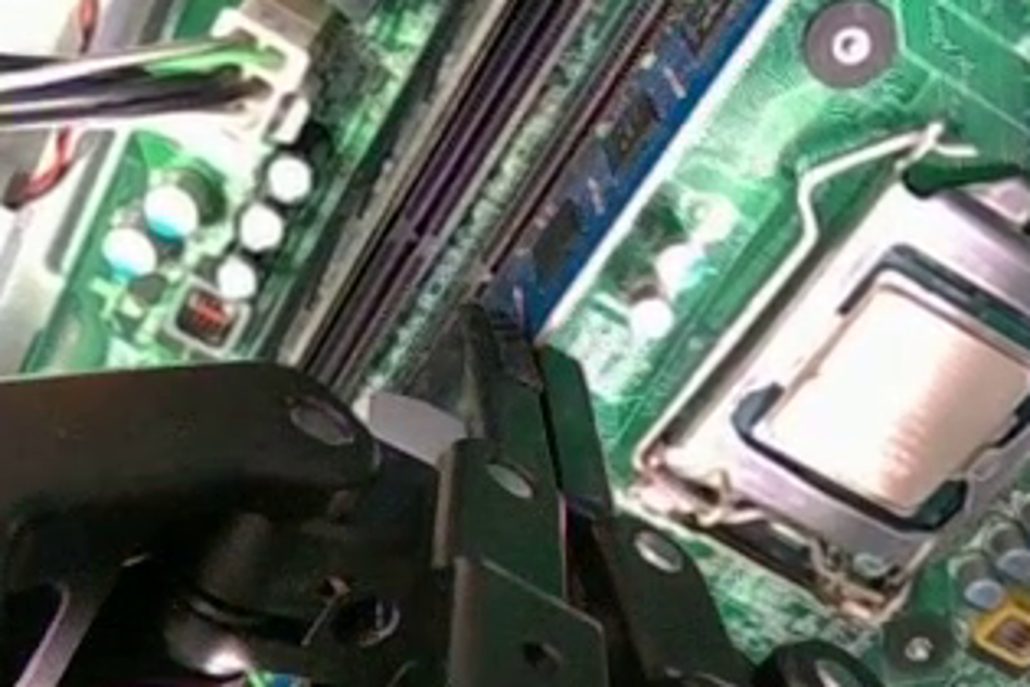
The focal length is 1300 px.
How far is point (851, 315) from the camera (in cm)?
18.6
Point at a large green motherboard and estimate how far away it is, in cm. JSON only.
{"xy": [998, 171], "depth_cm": 17.7}
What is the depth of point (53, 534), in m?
0.097
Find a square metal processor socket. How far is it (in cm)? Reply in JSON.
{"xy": [910, 390], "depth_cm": 19.1}
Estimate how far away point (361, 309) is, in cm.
19.4
